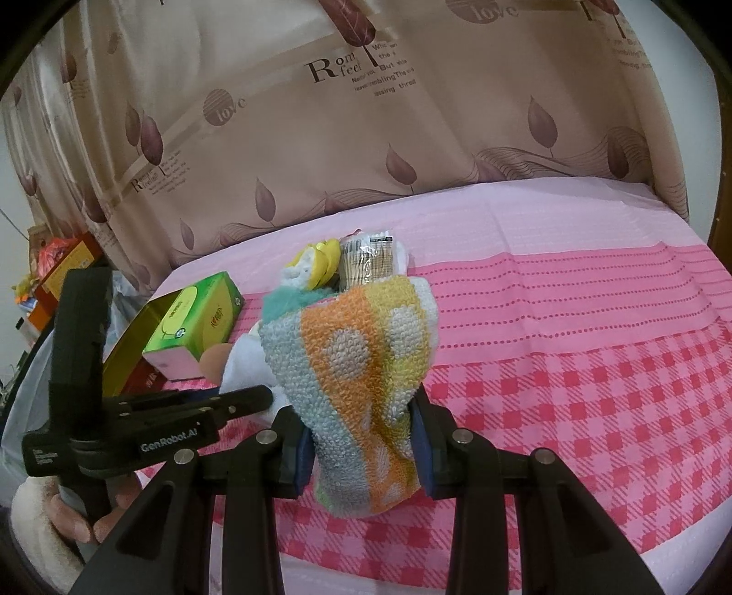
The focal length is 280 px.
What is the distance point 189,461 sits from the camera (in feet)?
0.198

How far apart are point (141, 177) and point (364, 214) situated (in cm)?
60.4

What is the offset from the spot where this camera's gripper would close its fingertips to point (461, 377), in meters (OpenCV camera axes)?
(0.070, 0.014, 0.069)

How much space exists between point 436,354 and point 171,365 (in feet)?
0.988

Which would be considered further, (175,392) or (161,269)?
(161,269)

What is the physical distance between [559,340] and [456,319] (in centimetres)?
9.2

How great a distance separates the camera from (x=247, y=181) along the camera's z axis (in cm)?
48.5

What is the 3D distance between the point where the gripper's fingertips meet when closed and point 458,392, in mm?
93

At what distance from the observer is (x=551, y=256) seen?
0.818 ft

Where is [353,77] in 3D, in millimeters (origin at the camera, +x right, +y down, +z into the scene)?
(-18, -354, 328)

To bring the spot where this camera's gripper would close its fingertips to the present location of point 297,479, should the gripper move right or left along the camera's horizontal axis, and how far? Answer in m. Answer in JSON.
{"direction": "left", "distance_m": 0.019}

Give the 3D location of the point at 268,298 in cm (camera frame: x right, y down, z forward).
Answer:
(-8.2, -0.9, 23.2)

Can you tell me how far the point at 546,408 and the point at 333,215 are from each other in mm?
454

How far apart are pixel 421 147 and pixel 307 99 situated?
20.2 cm

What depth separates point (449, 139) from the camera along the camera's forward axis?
36.1 centimetres

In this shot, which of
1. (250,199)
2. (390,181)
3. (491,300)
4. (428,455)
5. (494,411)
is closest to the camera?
(428,455)

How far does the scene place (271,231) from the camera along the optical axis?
55.6 cm

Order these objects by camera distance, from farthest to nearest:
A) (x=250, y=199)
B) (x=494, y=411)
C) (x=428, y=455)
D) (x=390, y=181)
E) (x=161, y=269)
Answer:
(x=161, y=269) > (x=250, y=199) > (x=390, y=181) > (x=494, y=411) > (x=428, y=455)

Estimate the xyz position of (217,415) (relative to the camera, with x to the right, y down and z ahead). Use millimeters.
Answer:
(-84, 61, 138)

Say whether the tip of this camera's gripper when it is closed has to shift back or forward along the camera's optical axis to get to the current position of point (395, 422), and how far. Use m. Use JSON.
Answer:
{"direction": "back", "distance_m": 0.034}

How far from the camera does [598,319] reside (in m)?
0.182

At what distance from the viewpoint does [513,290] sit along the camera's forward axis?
0.238 m

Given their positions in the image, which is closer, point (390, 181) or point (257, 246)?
point (390, 181)

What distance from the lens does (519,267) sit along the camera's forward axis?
255 mm

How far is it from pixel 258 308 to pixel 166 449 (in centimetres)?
27.6

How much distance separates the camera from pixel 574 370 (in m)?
0.165

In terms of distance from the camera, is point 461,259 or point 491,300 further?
point 461,259
